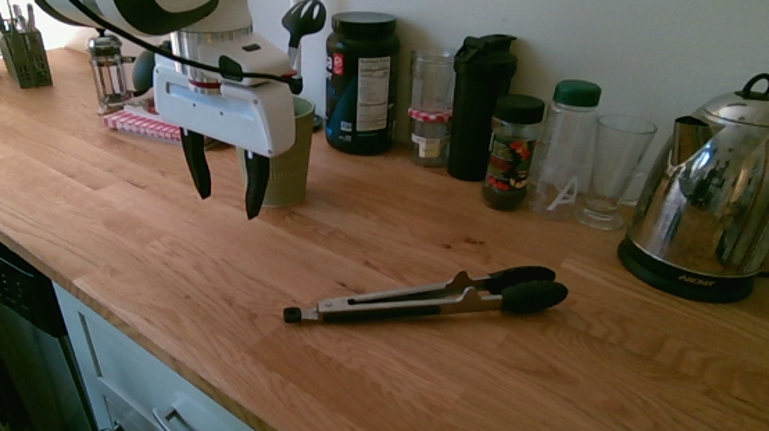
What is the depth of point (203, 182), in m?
0.702
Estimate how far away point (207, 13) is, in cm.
50.8
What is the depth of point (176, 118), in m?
0.658
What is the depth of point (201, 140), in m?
0.677
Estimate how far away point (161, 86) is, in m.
0.650
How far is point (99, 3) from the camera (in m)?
0.468
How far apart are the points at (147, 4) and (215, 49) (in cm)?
9.8
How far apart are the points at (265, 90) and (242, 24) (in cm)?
7.4
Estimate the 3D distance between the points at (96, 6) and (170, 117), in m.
0.199
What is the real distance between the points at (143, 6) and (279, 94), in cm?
15.8
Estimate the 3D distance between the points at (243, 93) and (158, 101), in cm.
16.2
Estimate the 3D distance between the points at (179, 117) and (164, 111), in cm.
2.8
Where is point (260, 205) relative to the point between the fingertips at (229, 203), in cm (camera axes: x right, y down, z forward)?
4.2, 0.5, -2.5
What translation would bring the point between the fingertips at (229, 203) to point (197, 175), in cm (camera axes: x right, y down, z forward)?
-4.0, -3.5, -0.2
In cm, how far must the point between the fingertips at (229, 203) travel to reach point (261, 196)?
5.6
